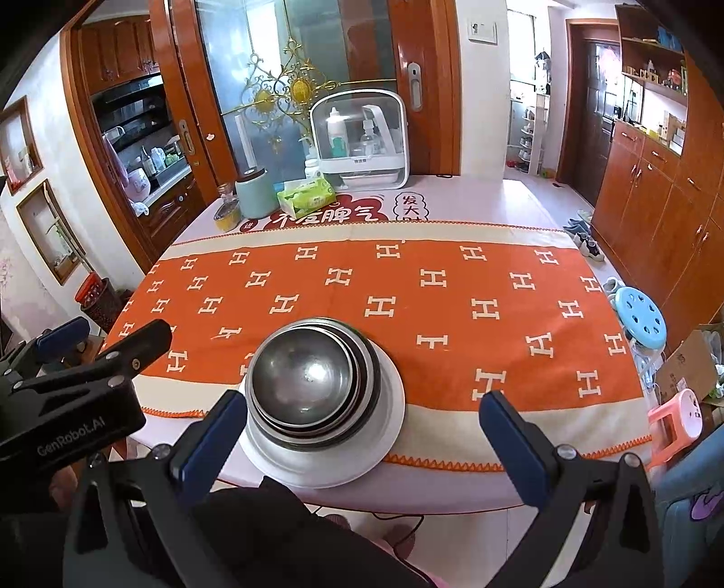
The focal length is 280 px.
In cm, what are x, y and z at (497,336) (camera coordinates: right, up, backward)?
(20.4, -3.7, -38.5)

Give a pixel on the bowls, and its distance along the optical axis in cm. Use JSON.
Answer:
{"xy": [312, 380], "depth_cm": 28.1}

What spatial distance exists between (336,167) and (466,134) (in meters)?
0.424

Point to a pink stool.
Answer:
[678, 420]

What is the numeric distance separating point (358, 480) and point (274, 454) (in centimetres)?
10.5

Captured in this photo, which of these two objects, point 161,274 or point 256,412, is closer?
point 256,412

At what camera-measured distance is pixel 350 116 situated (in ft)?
2.024

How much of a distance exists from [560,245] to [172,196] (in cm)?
202.5

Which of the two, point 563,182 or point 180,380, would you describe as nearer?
point 180,380

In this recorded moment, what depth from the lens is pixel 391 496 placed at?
263mm

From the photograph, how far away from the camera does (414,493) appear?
0.860ft

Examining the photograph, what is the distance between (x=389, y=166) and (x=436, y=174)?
225 millimetres

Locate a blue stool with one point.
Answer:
[642,321]

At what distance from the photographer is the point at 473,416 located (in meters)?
0.312

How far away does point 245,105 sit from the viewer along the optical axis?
2.226 ft

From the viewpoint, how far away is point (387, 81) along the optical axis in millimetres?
612

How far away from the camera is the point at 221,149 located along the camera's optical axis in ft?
2.556

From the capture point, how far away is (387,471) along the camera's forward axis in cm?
28.4

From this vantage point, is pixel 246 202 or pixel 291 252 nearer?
pixel 291 252

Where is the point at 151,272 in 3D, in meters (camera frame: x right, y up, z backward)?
(-0.629, 0.118, -0.642)

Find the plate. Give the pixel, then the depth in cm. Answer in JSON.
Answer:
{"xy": [389, 434], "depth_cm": 29.7}
